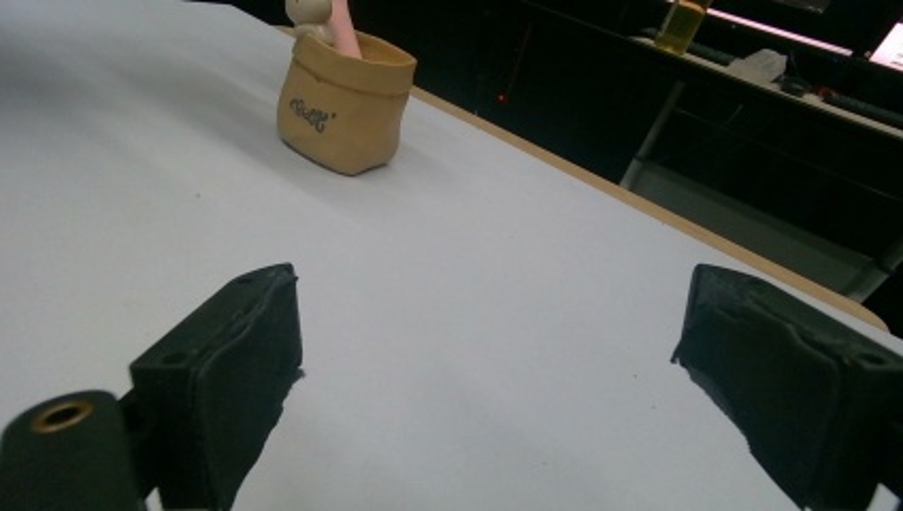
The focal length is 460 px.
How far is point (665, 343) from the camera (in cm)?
25.5
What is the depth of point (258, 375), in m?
0.075
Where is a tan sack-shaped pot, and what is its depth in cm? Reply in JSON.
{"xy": [343, 99], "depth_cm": 28.3}
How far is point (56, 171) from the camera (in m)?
0.232
